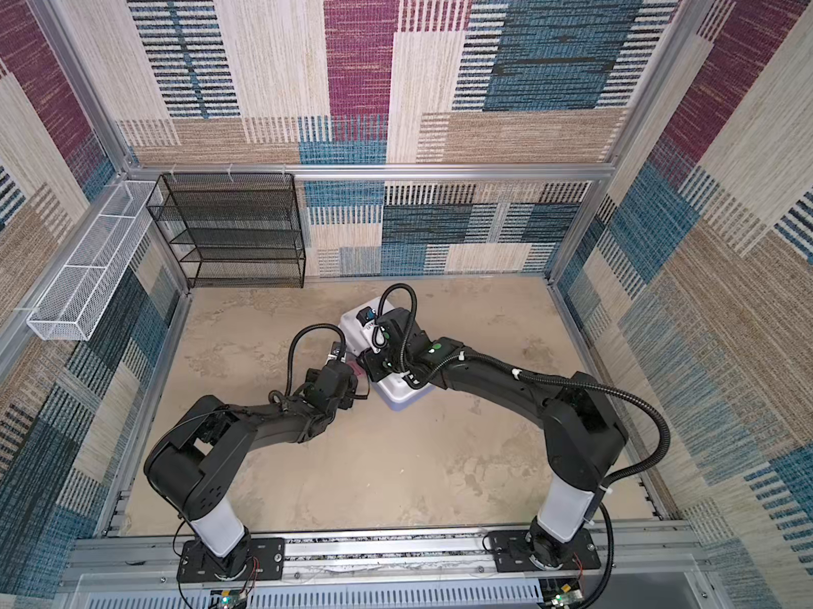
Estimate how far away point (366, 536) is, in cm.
78.3
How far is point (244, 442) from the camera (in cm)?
48.2
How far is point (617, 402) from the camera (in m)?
0.995
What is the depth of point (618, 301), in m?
0.979
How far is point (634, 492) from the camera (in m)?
0.838
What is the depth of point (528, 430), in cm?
91.7
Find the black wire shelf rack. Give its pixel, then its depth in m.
(226, 230), 1.126 m
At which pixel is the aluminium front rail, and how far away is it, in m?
(389, 559), 0.764 m
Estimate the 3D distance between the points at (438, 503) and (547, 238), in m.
0.834
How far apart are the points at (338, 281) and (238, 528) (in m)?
0.791
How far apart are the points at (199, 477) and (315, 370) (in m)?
0.429
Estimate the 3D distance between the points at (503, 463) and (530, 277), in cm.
65.3
